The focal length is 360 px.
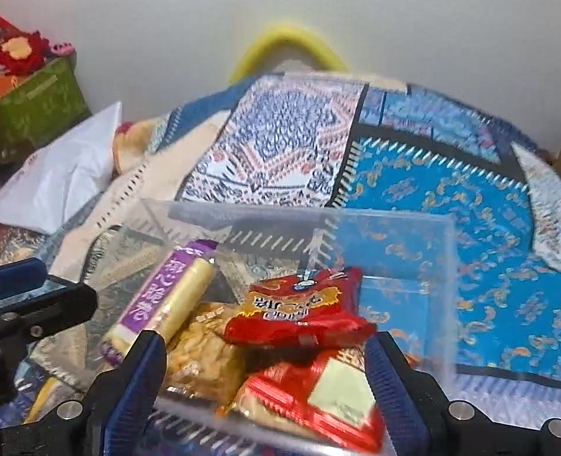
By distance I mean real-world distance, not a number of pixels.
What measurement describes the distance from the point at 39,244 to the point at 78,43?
1126mm

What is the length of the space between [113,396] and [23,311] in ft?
0.25

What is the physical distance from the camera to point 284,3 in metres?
1.06

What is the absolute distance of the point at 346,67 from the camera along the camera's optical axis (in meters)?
1.18

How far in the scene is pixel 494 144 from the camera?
42.6 cm

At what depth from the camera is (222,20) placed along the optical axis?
1144mm

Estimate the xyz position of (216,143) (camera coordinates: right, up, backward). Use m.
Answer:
(-0.077, 0.105, -0.434)

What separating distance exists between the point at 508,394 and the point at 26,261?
0.33 m

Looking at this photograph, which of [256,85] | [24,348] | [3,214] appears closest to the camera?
[24,348]

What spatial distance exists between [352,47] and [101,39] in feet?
3.39

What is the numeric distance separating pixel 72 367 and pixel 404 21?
4.086 feet

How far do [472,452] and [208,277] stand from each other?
221 millimetres

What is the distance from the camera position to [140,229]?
0.38 m

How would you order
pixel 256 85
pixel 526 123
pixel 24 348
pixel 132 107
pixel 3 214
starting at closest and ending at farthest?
pixel 24 348 → pixel 256 85 → pixel 3 214 → pixel 526 123 → pixel 132 107

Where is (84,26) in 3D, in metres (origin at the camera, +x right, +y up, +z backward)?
(-0.828, 0.889, -1.219)

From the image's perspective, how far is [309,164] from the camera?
15.42 inches

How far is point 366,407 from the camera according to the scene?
176 millimetres

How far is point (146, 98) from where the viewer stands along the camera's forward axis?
1.45 m

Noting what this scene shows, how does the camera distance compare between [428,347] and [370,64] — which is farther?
[370,64]

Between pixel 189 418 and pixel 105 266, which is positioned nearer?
pixel 189 418

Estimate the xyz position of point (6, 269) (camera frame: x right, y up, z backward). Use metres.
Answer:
(-0.151, -0.021, -0.157)

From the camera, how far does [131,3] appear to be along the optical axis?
44.51 inches

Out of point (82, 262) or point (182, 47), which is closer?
point (82, 262)
